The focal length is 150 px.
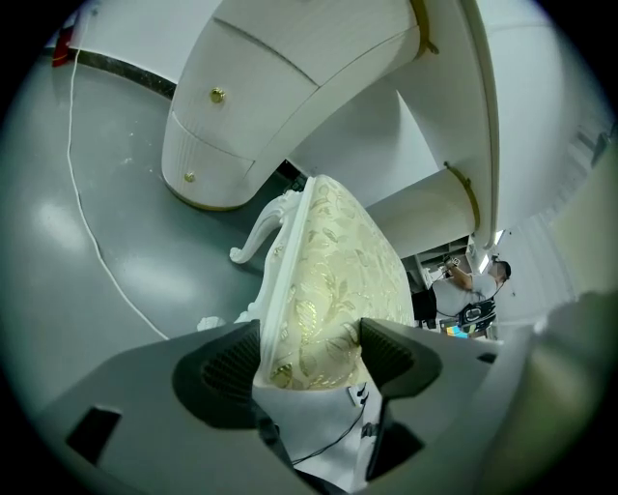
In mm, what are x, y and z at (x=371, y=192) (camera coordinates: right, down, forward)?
(318, -283, 691)

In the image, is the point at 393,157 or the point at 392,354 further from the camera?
the point at 393,157

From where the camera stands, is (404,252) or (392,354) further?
(404,252)

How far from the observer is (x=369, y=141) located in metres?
0.48

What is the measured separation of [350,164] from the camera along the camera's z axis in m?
0.58

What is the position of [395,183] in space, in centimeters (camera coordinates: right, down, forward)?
(42.2, -31.7, 62.2)

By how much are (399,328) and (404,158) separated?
0.72 meters

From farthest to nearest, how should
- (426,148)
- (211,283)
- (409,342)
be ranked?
(426,148) → (211,283) → (409,342)

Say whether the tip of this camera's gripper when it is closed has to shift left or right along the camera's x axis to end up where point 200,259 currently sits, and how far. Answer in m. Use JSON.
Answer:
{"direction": "left", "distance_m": 0.315}

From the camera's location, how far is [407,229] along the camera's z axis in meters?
0.41

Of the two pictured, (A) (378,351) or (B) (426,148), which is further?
(B) (426,148)

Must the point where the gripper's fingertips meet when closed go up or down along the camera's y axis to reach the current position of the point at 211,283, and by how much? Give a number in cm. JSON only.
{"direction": "down", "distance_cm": 4.7}

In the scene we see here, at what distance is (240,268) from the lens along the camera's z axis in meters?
0.42

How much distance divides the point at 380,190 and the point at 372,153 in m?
0.21

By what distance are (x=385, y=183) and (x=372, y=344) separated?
75.1 cm

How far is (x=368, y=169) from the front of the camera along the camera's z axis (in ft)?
1.92

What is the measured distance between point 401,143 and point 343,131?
0.24m

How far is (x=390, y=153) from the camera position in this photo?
50.2 centimetres

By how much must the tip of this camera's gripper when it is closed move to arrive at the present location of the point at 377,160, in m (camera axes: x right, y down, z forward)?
(0.283, -0.432, 0.430)

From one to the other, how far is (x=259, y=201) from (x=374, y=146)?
523mm

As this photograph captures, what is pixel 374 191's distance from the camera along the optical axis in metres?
0.68

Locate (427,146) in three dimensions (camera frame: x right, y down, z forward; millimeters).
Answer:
(493, -425, 437)

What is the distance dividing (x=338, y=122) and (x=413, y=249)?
508mm

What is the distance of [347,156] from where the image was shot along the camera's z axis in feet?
1.78

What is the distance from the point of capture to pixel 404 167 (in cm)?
54.4

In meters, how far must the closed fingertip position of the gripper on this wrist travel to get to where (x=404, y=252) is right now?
0.42

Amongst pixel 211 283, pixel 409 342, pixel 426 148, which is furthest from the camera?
pixel 426 148
